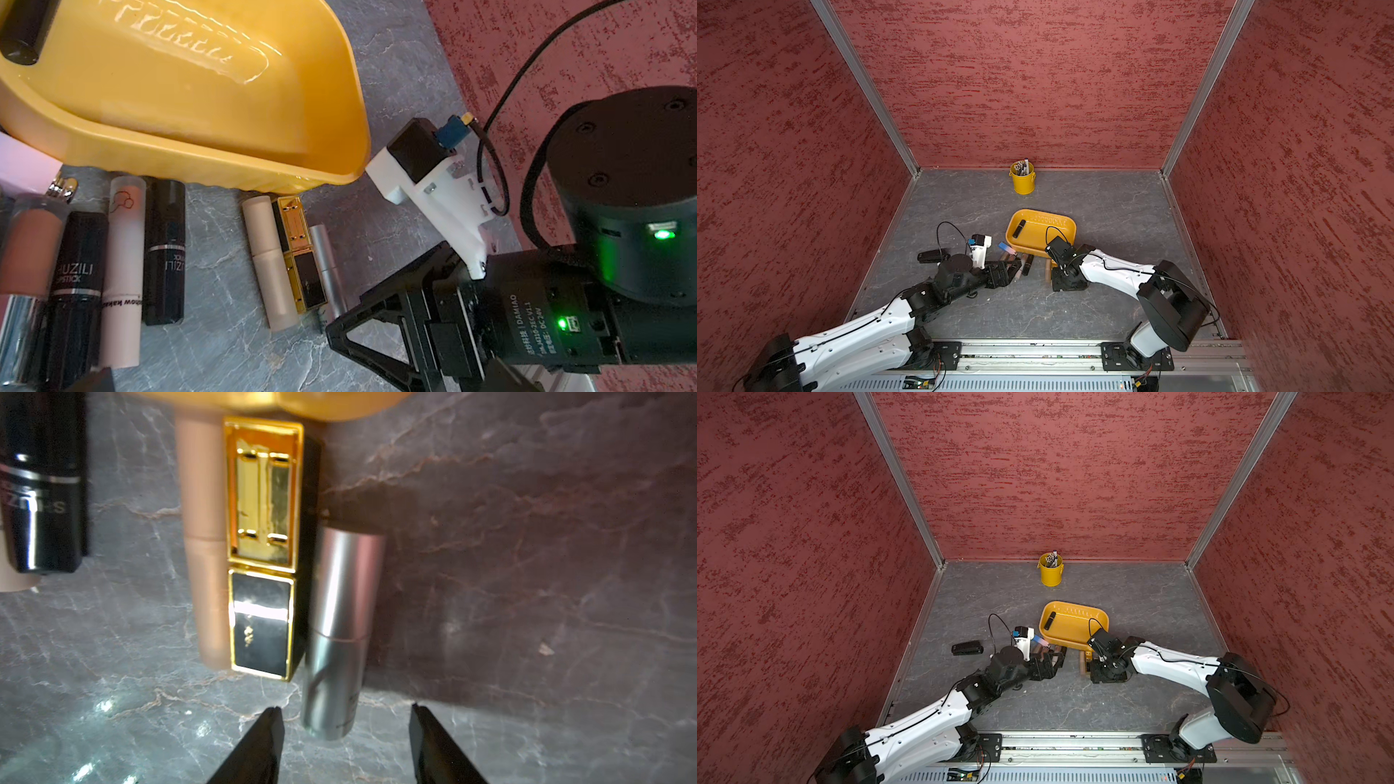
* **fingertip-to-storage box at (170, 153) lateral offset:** Left 62 mm.
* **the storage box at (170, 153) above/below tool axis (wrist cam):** Up 10 mm.
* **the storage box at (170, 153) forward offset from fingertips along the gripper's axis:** 108 mm.
